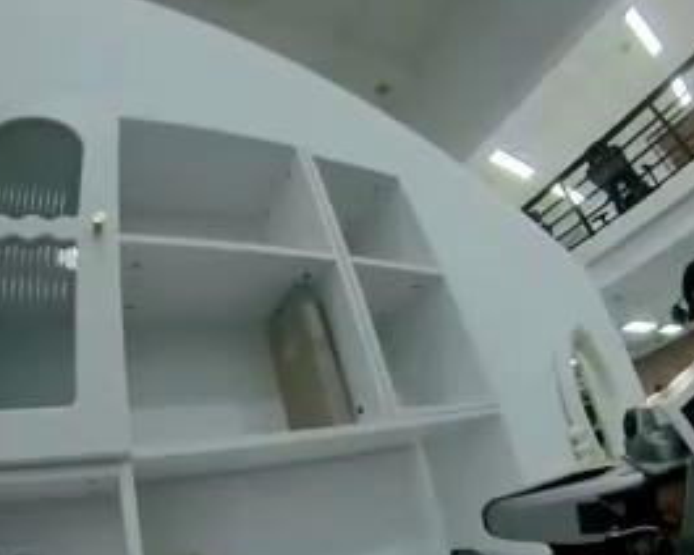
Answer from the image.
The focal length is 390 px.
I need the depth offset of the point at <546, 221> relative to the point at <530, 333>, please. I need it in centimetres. 375 cm
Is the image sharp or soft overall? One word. Soft
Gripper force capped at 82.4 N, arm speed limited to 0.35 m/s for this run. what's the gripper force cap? 82.4 N
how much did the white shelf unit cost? Can't tell the price of the shelf unit from a photo.
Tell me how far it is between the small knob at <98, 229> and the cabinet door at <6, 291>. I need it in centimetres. 16 cm
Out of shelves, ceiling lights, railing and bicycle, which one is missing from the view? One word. Bicycle
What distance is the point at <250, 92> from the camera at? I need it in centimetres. 147 cm
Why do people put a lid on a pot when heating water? It traps heat and steam so the water boils faster.
